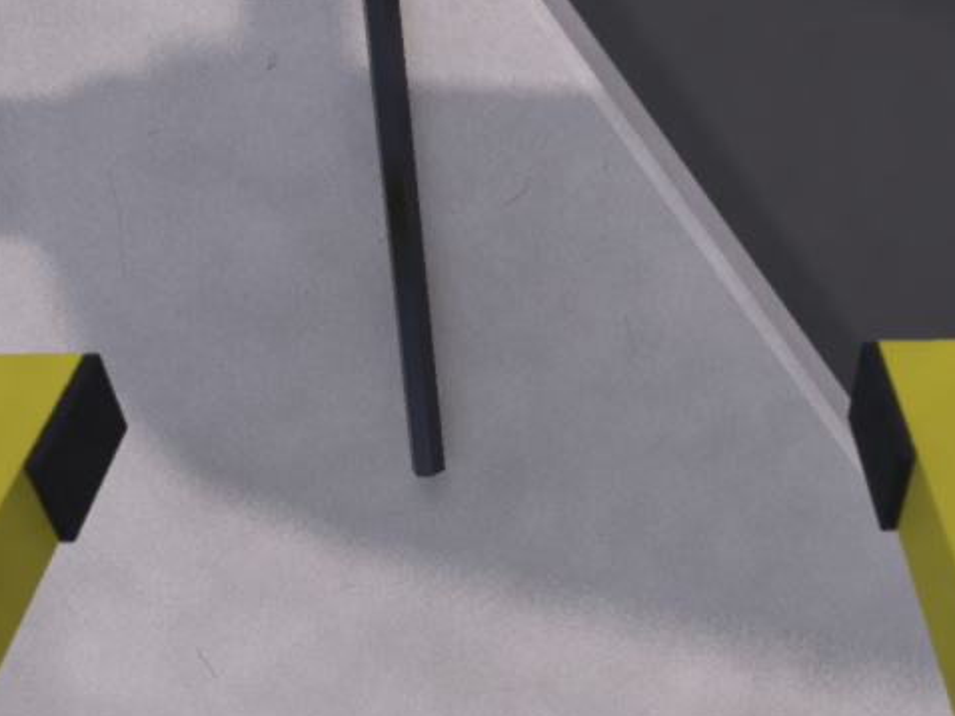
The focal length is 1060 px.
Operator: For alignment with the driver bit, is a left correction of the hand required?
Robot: Yep
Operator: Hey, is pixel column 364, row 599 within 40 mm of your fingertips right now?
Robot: Nope
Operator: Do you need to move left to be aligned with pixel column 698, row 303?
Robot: Nope
